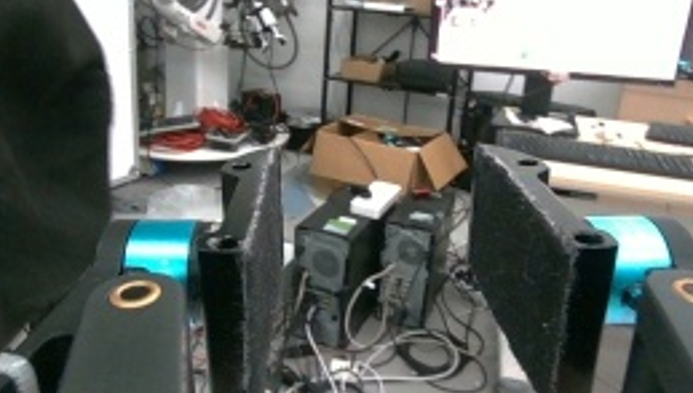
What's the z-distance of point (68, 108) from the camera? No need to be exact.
around 0.3 m

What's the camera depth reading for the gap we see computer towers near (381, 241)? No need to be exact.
around 1.7 m

